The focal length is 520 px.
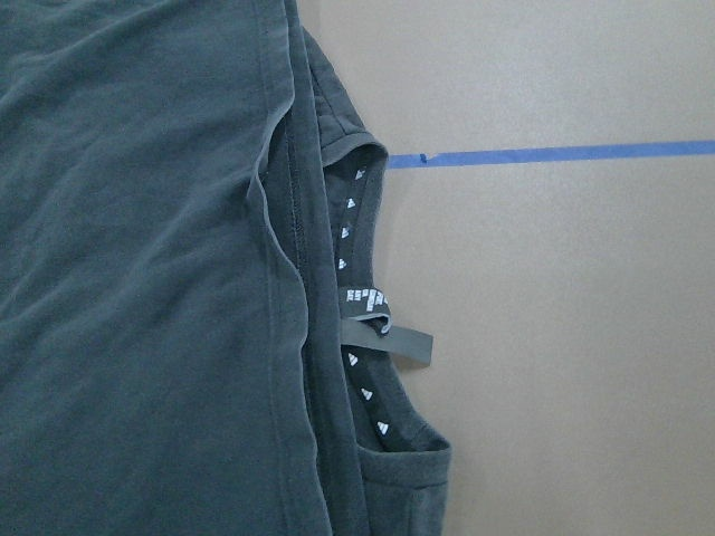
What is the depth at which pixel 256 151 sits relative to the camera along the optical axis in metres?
0.33

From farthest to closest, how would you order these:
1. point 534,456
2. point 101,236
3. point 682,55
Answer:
point 682,55, point 101,236, point 534,456

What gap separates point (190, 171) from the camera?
0.33 meters

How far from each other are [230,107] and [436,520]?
27.7 cm

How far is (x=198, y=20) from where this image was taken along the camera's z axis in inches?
14.96

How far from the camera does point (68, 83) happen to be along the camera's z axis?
35.5cm

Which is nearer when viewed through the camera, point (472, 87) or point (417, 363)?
point (417, 363)

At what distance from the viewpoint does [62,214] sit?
1.051 ft

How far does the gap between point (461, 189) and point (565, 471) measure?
0.542 feet

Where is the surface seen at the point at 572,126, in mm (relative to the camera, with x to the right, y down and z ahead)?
(135, -88, 326)

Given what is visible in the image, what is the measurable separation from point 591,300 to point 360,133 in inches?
6.58

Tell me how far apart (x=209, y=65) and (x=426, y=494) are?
0.31 m

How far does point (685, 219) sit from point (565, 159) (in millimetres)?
75

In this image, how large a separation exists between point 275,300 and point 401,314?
7.1 centimetres

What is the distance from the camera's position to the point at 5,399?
0.918 ft

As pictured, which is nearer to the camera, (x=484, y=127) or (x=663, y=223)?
(x=663, y=223)

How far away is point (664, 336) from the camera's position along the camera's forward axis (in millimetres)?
270

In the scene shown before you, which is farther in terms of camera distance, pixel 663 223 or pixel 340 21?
pixel 340 21

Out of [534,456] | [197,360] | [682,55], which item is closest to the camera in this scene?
[534,456]

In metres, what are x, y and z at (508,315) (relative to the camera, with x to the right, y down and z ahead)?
(0.082, 0.027, 0.282)

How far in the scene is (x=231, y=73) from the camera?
35.7 cm

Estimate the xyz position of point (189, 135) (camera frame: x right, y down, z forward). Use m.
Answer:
(-0.111, -0.086, 0.339)

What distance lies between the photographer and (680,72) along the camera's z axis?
33.6 centimetres
